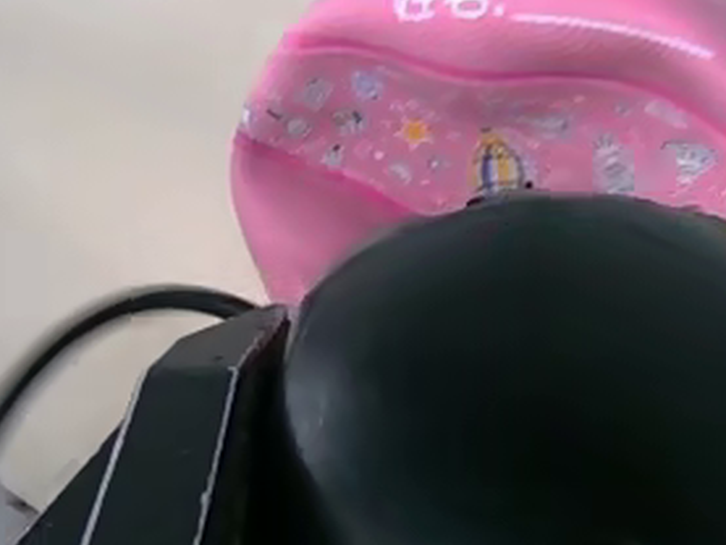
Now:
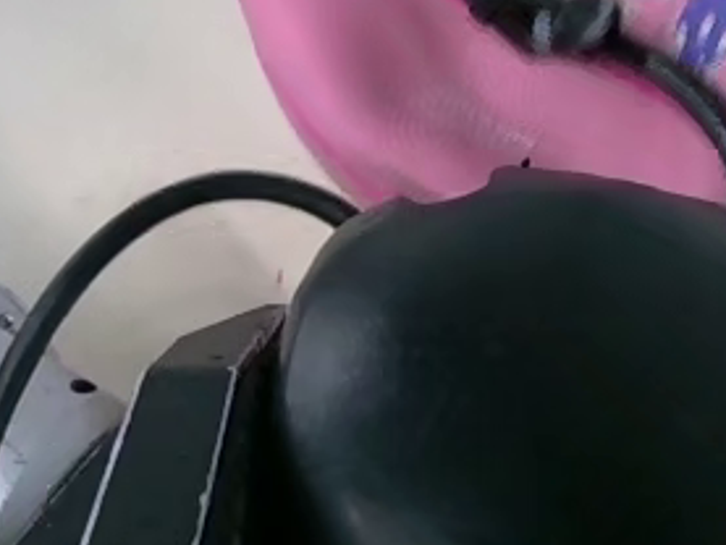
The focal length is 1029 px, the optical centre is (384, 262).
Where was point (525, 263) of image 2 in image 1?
on the gripper
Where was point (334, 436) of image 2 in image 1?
on the gripper
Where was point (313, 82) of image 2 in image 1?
hidden
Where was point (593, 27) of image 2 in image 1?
hidden
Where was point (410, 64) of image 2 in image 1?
hidden
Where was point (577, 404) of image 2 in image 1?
on the gripper
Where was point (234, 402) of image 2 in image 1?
on the gripper
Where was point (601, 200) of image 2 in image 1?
on the gripper
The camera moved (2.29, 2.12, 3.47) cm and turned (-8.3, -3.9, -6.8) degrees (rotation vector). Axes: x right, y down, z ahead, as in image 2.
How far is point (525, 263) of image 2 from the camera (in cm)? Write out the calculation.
Match in image 1: it moves with the camera, so can't triangulate
Depth ≈ 7.2 cm
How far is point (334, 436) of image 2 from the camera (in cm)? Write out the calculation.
Match in image 1: it moves with the camera, so can't triangulate
Depth ≈ 6.8 cm
